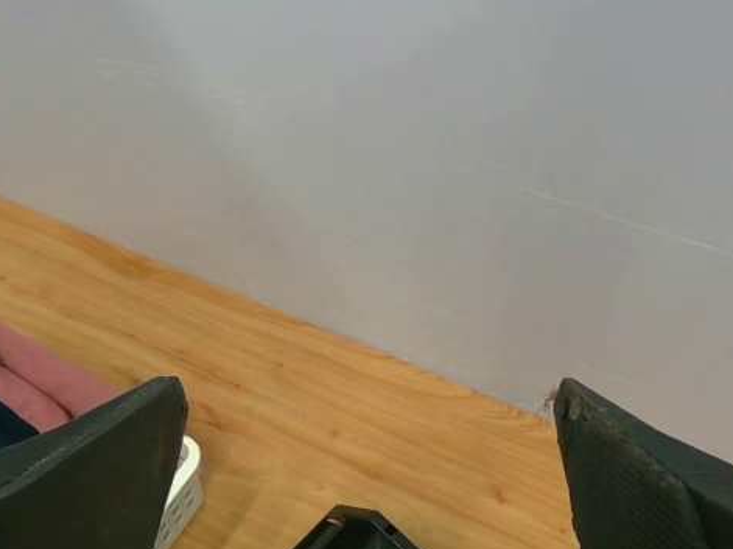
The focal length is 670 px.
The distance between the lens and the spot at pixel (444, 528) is 52 cm.
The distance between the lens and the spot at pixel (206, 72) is 51 cm.
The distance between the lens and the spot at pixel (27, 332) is 66 cm.
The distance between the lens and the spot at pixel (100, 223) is 73 cm.
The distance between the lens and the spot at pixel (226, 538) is 52 cm.
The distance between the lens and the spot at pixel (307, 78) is 47 cm.
